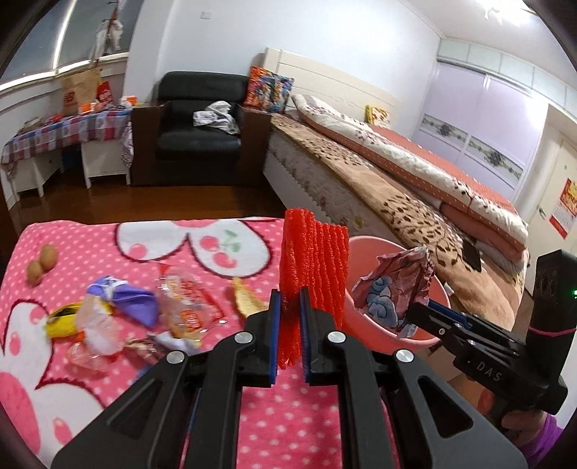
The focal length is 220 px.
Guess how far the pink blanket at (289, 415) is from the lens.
Maybe 16 cm.
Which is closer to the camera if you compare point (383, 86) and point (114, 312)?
The nearer one is point (114, 312).
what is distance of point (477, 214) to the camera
Estimated at 53 cm.
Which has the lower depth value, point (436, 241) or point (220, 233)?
Point (220, 233) is closest.
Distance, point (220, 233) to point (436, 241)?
Roughly 53 cm.
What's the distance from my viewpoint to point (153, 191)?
It's roughly 123 cm from the lens.
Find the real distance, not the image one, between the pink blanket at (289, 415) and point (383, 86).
Just about 288 cm.
